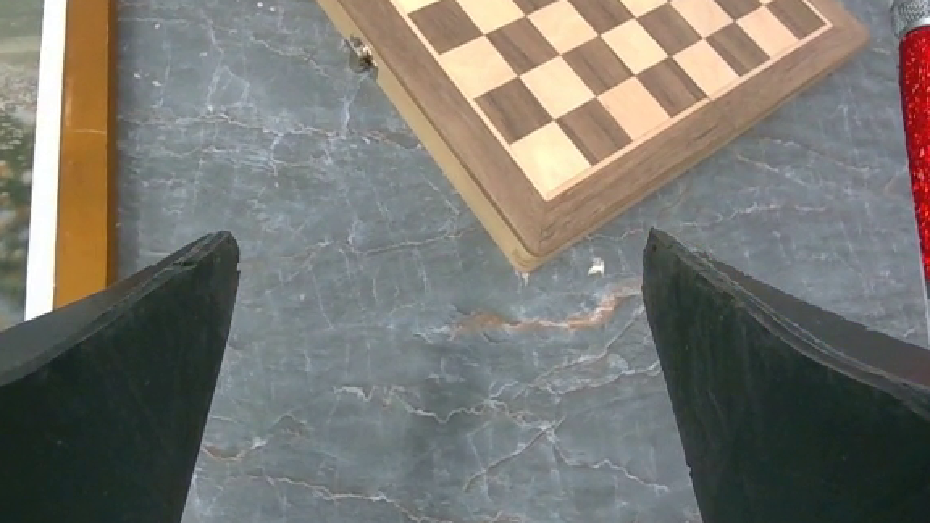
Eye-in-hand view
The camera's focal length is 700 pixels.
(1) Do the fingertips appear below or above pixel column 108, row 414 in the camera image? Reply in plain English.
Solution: The fingertips appear above pixel column 108, row 414 in the camera image.
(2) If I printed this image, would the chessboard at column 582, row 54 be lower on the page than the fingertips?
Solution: No.
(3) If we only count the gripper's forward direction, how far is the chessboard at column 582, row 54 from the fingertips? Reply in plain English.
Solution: Measured along the approach axis, the fingertips are short of the chessboard by 20.6 cm.
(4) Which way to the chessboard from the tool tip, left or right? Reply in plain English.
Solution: To grasp the chessboard, the jaws have to slide right.
